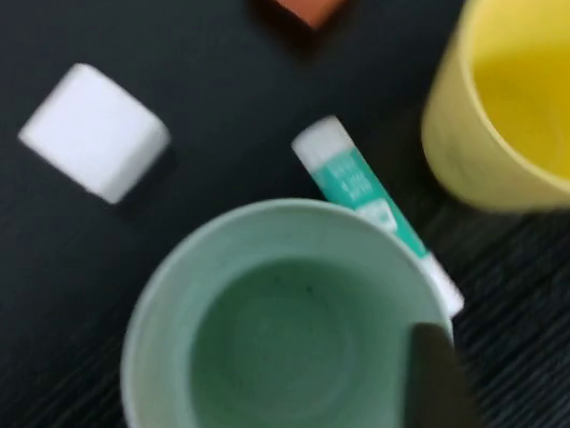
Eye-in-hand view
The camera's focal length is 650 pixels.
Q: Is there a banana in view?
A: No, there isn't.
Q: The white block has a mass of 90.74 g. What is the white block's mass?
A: The white block's mass is 90.74 g.
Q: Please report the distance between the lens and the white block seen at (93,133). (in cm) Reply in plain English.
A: That's 23.7 cm.
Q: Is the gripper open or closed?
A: It's not clear from this photo, since only a blurry dark shape shows at the bottom edge.
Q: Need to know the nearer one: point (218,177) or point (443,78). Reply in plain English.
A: Point (443,78) sits closer.
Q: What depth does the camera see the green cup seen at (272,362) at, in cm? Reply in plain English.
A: Close to 22.3 cm.
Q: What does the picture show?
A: A pale green cup, a yellow cup, a white block, a teal and white tube and part of an orange-brown object on a dark surface.
